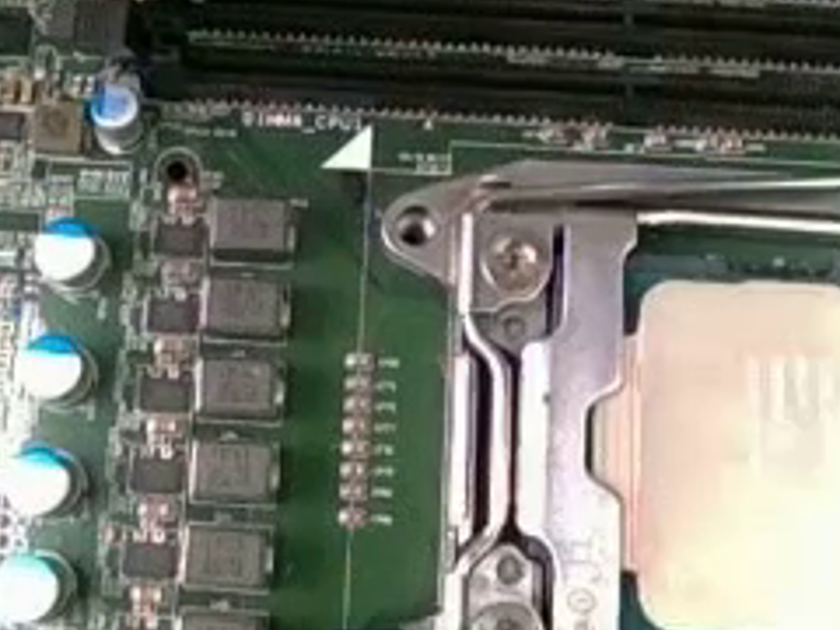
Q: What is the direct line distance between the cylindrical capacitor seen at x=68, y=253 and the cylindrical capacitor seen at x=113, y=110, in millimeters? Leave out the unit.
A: 19
